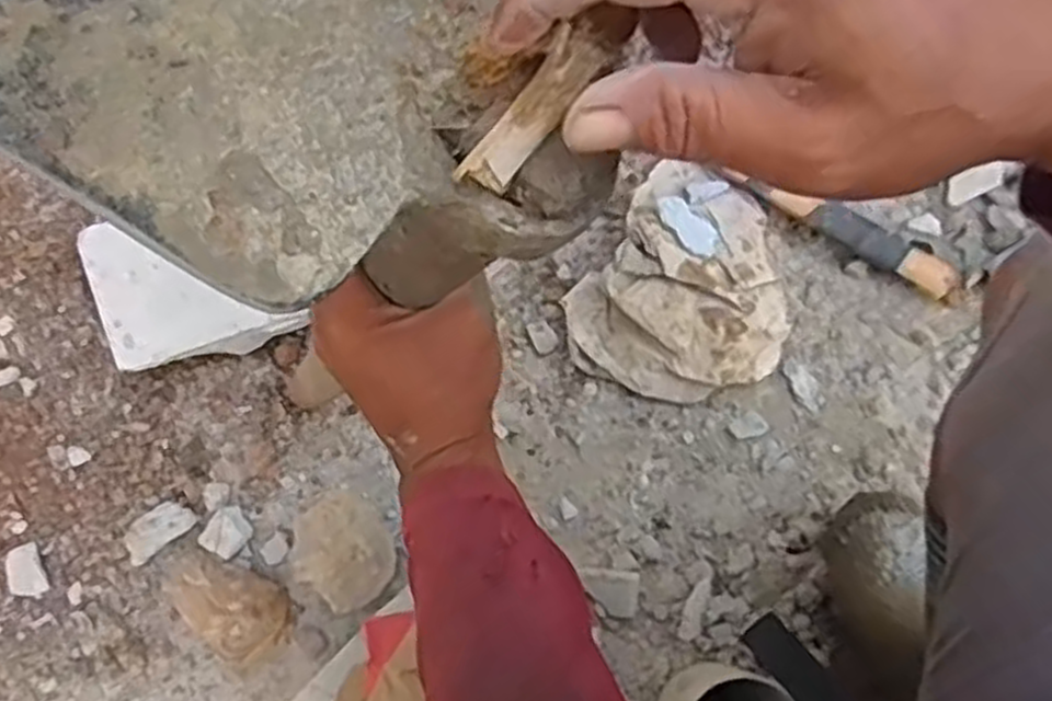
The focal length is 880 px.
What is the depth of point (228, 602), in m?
0.722
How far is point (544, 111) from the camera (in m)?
0.245
